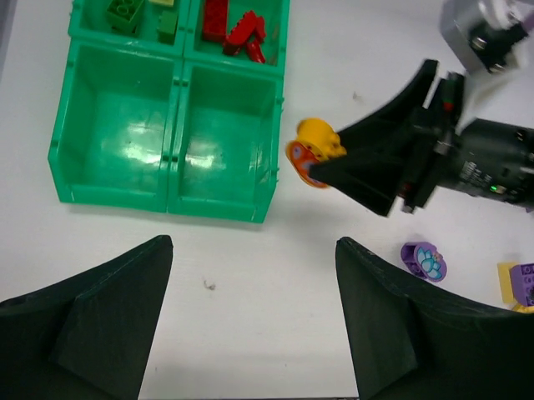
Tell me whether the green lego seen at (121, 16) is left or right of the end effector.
left

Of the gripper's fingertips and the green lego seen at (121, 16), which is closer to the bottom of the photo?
the gripper's fingertips

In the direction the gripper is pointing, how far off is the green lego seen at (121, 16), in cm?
35.3

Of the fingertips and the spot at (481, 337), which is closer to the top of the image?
the fingertips

